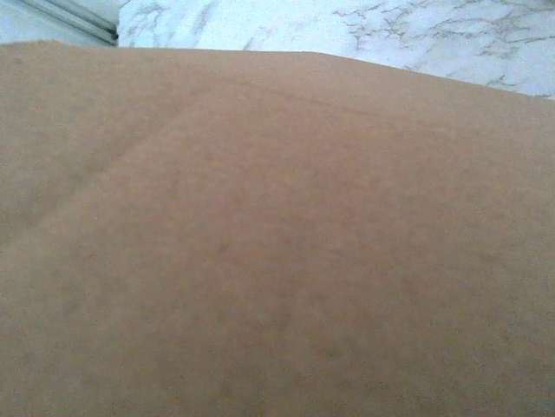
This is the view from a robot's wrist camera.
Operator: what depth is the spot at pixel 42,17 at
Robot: That's 54.7 cm.
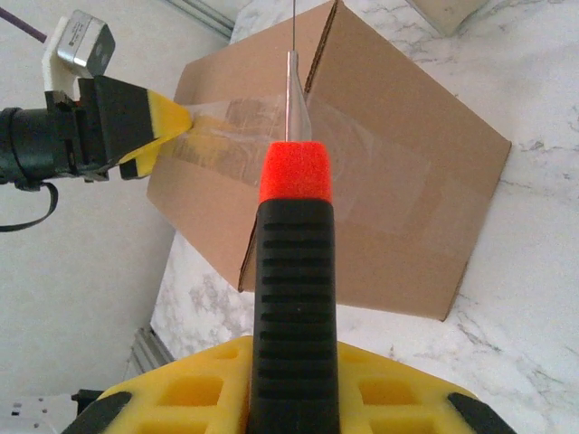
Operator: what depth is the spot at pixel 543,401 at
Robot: That's 19.3 cm.
